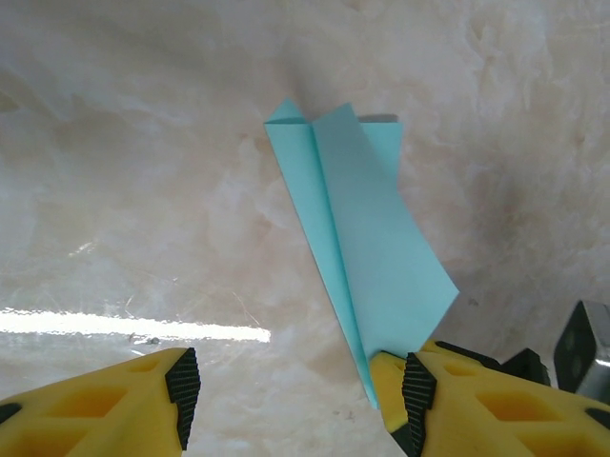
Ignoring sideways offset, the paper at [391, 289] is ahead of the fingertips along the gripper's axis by 3.5 inches.
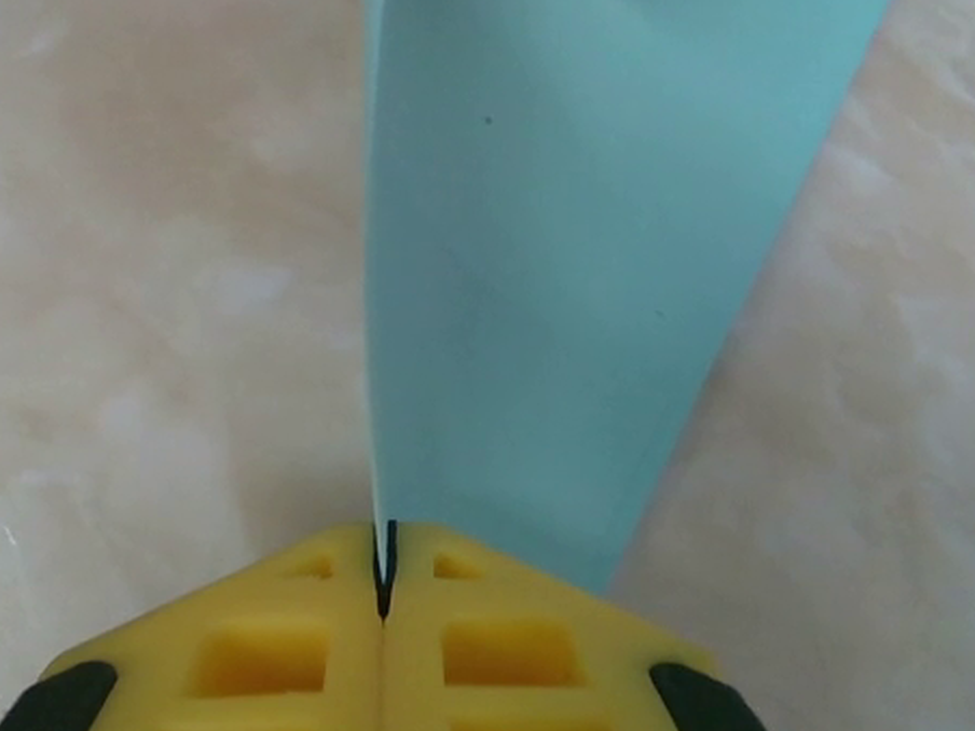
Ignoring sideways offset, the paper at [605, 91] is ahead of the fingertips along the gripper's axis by 2.8 inches.
